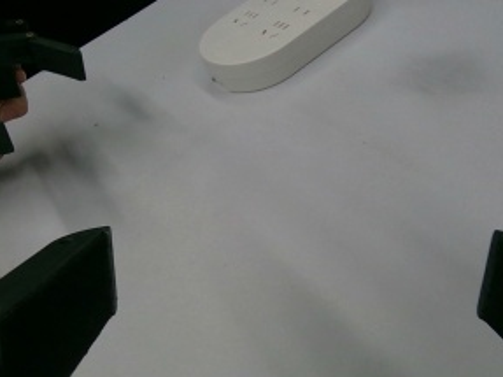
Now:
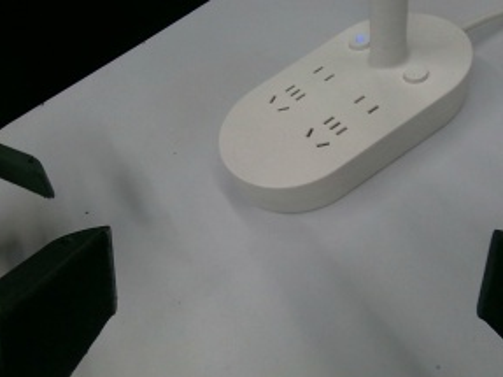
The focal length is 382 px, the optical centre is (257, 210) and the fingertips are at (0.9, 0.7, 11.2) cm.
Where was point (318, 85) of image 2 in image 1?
[267, 7]
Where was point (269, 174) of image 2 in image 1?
[236, 57]
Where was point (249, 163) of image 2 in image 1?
[221, 53]
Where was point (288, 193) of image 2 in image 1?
[250, 67]
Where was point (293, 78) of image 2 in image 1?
[250, 6]
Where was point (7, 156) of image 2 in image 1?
[49, 43]
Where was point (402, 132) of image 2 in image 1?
[327, 23]
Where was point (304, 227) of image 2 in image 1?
[265, 97]
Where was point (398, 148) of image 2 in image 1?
[327, 38]
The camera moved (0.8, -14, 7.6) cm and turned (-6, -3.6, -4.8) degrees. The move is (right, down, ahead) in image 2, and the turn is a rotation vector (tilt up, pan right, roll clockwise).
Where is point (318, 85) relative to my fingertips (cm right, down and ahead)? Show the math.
Match in image 1: (267, 7)
Lens distortion: small
Without the rotation = (267, 7) rotated by (6, 3.6, 4.8) degrees = (312, -46)
Parallax in y = -46 - 85 = -131 px
Pixels from centre = -46 - 210 = -256 px
Depth = (focal length * move down - pixels from centre * move ahead) / parallax = (382 * (-14) - (-256) * 7.6) / (-131) = (-5348 - (-1945.6)) / (-131) = -3402.4 / (-131) = 26.0 cm
Right of the camera = (x - centre x) * depth / focal length = (318 - 257) * 26.0 / 382 = 4.2 cm
Down from the camera = (y - centre y) * depth / focal length = (85 - 210) * 26.0 / 382 = -8.5 cm
From the fingertips = (right, down, depth) - fingertips = (4.2, -8.5, 26.0) - (0.9, 0.7, 11.2) = (3.3, -9.2, 14.8) cm
Is that point where the fingertips would close? no
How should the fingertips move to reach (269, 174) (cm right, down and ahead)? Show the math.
Match in image 1: (236, 57)
Lens distortion: small
Without the rotation = (236, 57) rotated by (6, 3.6, 4.8) degrees = (275, 8)
Parallax in y = 8 - 174 = -166 px
Pixels from centre = 8 - 210 = -202 px
Depth = (focal length * move down - pixels from centre * move ahead) / parallax = (382 * (-14) - (-202) * 7.6) / (-166) = (-5348 - (-1535.2)) / (-166) = -3812.8 / (-166) = 23.0 cm
Right of the camera = (x - centre x) * depth / focal length = (269 - 257) * 23.0 / 382 = 0.7 cm
Down from the camera = (y - centre y) * depth / focal length = (174 - 210) * 23.0 / 382 = -2.2 cm
From the fingertips = (right, down, depth) - fingertips = (0.7, -2.2, 23.0) - (0.9, 0.7, 11.2) = (-0.2, -2.9, 11.8) cm
Is that point where the fingertips would close? no
